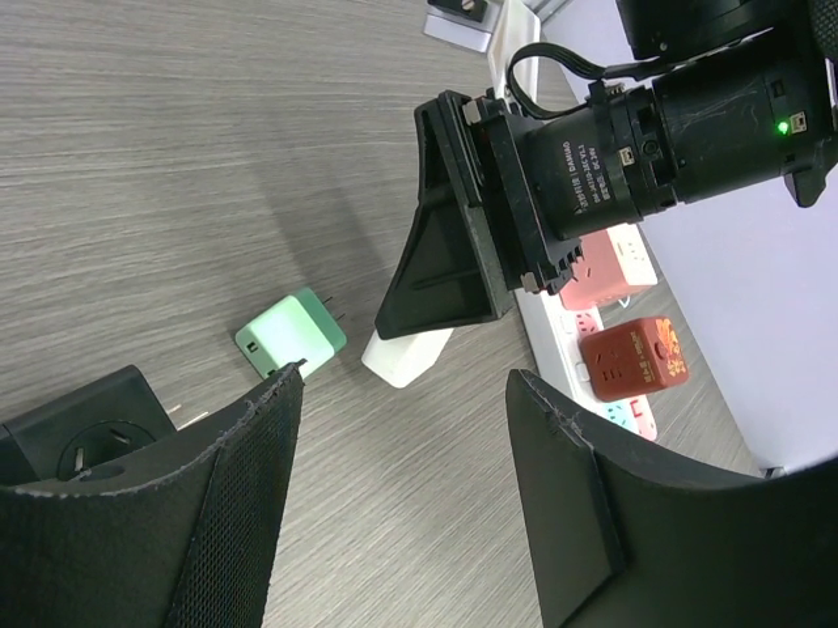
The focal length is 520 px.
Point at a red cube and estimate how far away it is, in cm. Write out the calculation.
Pixel: (633, 359)
Edge pixels: (589, 373), (678, 345)
Apparent span = √((678 - 589)² + (373 - 345)²) = 93 px
Physical span ≈ 7.3 cm
Distance from the camera = focal length × physical span / apparent span = 520 × 7.3 / 93 = 40.8 cm
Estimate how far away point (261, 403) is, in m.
0.11
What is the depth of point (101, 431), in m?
0.17
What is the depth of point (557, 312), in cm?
43.0
